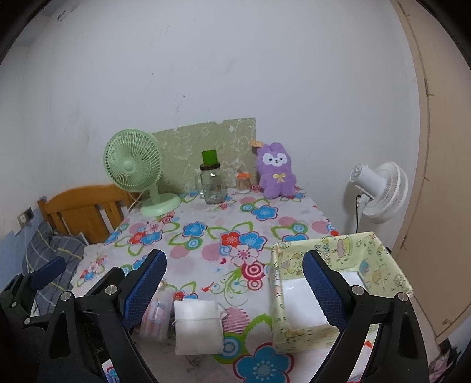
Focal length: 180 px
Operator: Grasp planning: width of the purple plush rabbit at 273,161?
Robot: Looks like 11.9 cm.
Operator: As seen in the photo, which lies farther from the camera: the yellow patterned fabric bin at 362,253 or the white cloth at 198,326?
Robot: The yellow patterned fabric bin.
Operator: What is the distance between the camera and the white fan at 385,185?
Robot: The depth is 56.0 cm.
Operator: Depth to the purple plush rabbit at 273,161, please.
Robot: Depth: 62.9 cm.
